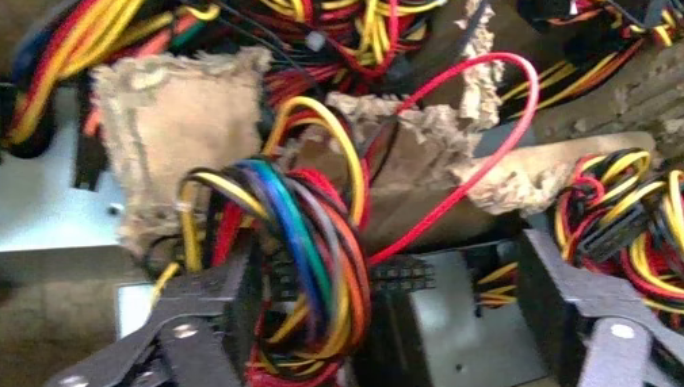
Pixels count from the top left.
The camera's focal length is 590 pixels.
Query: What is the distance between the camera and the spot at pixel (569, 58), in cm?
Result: 23.4 cm
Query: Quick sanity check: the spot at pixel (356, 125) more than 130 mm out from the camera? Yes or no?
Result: yes
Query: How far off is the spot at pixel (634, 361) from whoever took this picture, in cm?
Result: 9.8 cm
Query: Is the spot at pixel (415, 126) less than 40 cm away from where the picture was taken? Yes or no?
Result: yes
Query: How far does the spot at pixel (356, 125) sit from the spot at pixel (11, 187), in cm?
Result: 13.0 cm
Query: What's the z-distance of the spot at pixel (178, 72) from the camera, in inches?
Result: 6.8 in
